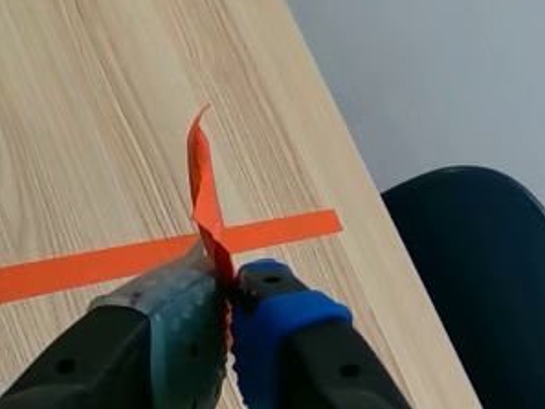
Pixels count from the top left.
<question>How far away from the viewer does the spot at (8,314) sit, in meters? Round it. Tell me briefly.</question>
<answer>0.38m or so.</answer>
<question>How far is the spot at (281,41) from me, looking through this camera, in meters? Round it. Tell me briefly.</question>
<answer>Approximately 0.63m.</answer>
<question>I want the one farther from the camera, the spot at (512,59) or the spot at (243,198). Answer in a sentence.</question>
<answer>That would be the spot at (512,59).</answer>
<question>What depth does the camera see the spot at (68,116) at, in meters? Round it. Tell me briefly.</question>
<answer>0.47m from the camera.</answer>
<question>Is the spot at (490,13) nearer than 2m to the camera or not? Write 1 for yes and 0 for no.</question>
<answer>1</answer>
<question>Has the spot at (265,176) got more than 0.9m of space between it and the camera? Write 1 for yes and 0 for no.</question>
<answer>0</answer>
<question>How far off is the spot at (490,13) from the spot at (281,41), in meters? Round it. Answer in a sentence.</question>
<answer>It comes to 0.51m.</answer>
